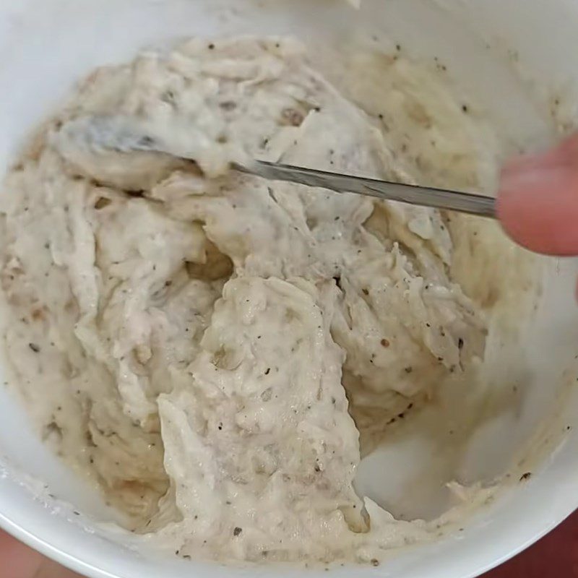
Any idea how far the metal utensil at (x=310, y=177) is from the spot at (x=143, y=291)? Tell me briefly. -> ~2.1 in
the depth at the metal utensil at (x=310, y=177)? Tell me briefly. -> The depth is 12.0 in.
So is the spot at (x=454, y=360) further from the camera than 9 in, would you say? Reply YES or NO. -> YES
So how far away from us is the spot at (x=149, y=479) in this picture? Tell me briefly. -> Its depth is about 12.1 in.
What depth would a depth sensor at the camera report for the spot at (x=143, y=291)? Tell me briefly. -> Estimated at 12.3 in.
How much distance separates the camera from the spot at (x=574, y=10)? Tell me briefly. -> It's roughly 11.3 in from the lens.
